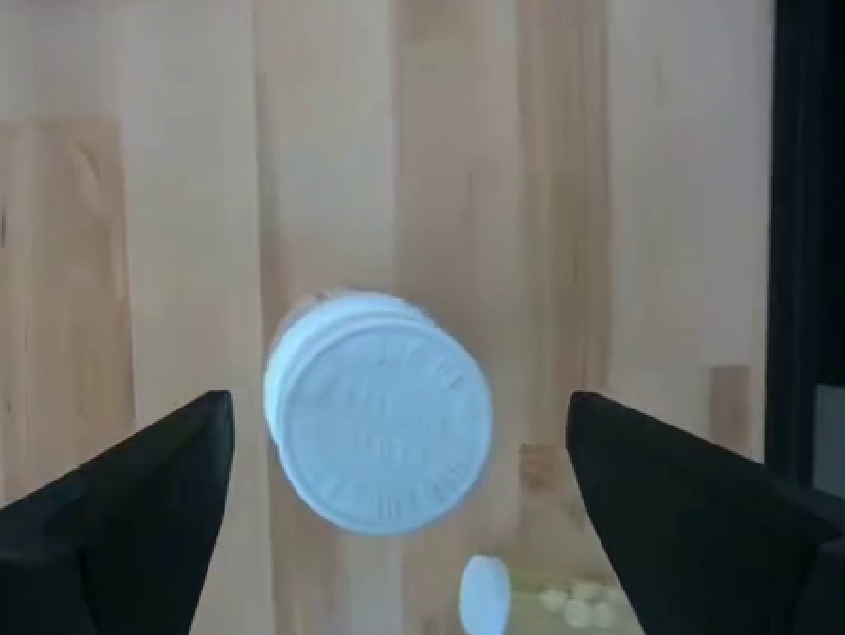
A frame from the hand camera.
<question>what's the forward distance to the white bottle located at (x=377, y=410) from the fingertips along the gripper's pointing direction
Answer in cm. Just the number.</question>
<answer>1.4</answer>
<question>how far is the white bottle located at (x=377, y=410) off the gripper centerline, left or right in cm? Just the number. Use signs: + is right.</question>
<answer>-0.4</answer>
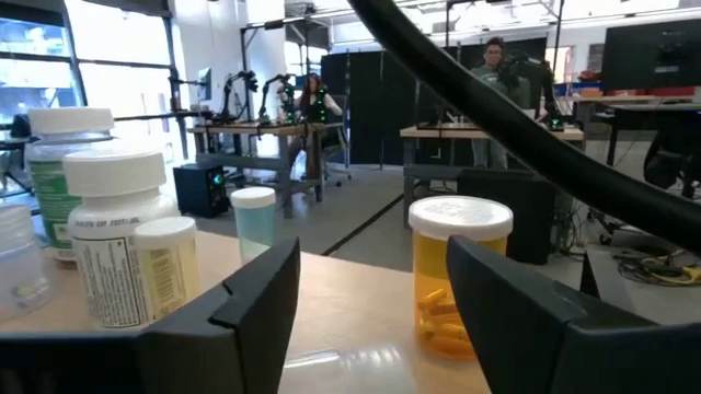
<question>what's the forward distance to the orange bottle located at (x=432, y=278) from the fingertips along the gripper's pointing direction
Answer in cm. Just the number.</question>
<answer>4.1</answer>
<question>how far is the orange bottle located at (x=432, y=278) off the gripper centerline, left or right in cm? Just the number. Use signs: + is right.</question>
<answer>2.7</answer>
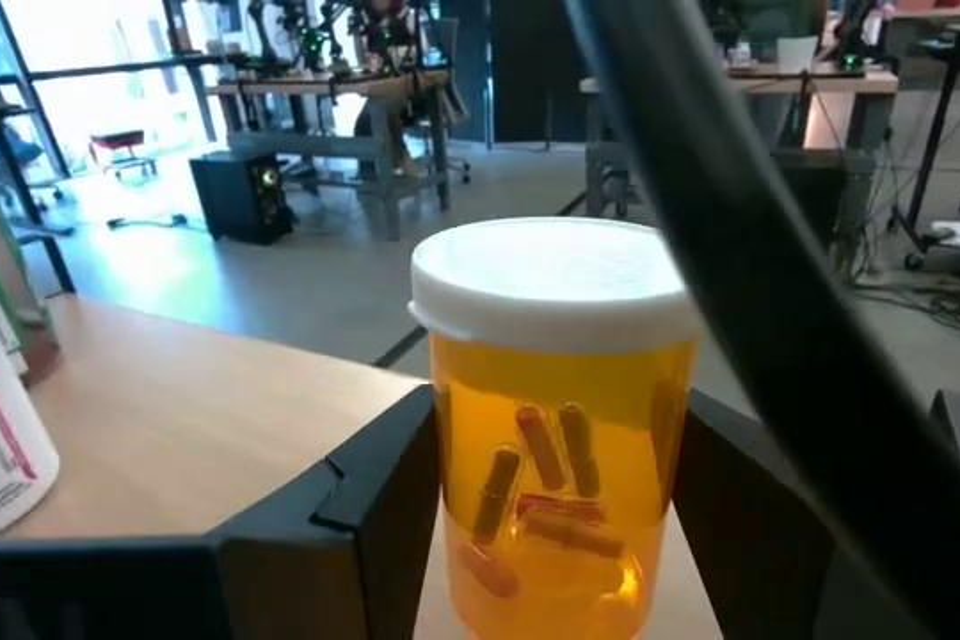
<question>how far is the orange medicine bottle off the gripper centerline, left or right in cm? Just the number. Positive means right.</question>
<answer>-0.4</answer>
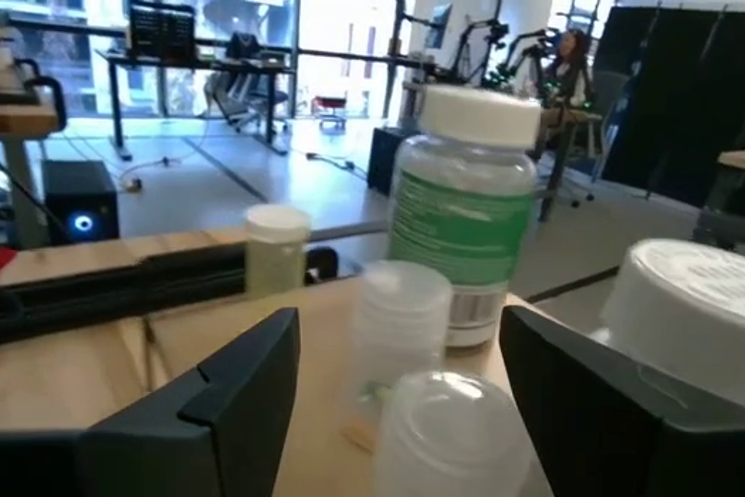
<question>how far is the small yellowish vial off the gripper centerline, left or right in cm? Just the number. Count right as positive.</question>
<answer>-4.7</answer>
